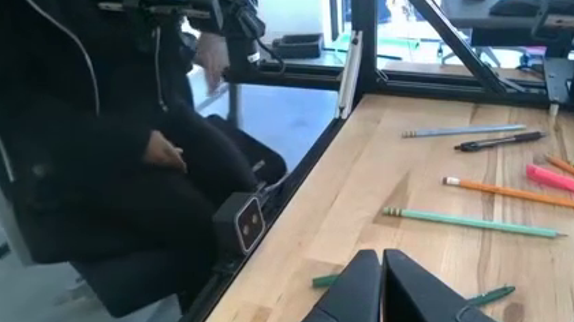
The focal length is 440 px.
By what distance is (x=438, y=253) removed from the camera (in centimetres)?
42.2

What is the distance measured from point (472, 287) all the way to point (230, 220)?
232 mm

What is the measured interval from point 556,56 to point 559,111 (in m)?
0.200

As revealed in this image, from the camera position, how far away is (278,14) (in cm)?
345.4

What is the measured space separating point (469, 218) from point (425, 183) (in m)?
0.081

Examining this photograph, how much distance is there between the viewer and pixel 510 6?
97.2 cm

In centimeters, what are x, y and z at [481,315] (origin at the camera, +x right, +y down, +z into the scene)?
(3.1, 2.5, 6.6)

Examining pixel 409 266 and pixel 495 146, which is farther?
pixel 495 146

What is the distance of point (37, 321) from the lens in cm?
134.8

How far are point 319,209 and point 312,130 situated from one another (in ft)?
0.769

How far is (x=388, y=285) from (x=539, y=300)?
348 mm

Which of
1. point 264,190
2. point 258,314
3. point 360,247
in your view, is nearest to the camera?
point 258,314

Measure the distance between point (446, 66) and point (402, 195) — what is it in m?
0.408

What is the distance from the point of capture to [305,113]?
768mm

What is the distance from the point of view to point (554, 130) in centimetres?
60.9

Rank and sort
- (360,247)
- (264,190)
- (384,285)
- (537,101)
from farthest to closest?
(537,101) > (264,190) > (360,247) > (384,285)

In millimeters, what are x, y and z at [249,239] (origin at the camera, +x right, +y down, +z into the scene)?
(-36, 79, 445)

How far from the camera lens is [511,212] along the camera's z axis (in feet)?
1.519

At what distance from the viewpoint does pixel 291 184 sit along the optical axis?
0.553 metres

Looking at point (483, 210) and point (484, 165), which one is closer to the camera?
point (483, 210)

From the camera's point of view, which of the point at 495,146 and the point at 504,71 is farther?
the point at 504,71

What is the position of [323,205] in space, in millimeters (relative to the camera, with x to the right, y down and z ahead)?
(43, 52, 511)

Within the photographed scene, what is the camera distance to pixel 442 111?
701 millimetres
